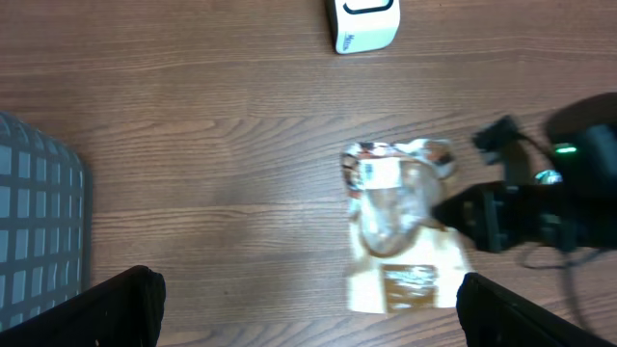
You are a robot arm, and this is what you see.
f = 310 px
How far left/right must the TCP travel to sit in line with the grey gridded bin seen at (40, 222)? Roughly is fine. 267 millimeters left.
how far in front of the tool tip is the grey gridded bin seen at (40, 222), along the approach
Roughly is fine. About 182 millimeters along the axis.
